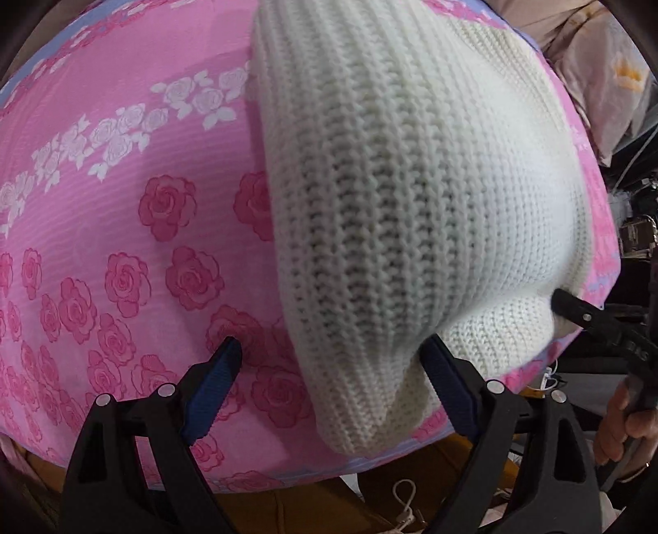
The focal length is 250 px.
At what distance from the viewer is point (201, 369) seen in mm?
79

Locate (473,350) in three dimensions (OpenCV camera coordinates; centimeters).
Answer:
(7.2, 4.1, 10.5)

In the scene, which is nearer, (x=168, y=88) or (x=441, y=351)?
(x=441, y=351)

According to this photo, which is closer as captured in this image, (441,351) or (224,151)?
(441,351)

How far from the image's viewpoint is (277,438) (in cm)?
10.8

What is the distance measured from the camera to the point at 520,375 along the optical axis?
0.473 ft

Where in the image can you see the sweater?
(411, 184)

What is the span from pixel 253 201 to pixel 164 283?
62mm

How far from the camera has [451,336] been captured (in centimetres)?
10.5

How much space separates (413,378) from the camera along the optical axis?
0.100m

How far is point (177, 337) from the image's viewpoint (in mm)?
105

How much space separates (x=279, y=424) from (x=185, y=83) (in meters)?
0.222

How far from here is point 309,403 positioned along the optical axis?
115mm

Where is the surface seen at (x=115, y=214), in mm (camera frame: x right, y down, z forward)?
(-121, -30, 103)

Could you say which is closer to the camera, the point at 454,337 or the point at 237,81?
the point at 454,337

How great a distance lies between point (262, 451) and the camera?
105 mm

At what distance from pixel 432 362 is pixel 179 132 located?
0.589ft

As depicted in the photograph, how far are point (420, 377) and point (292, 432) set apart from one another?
0.235 ft
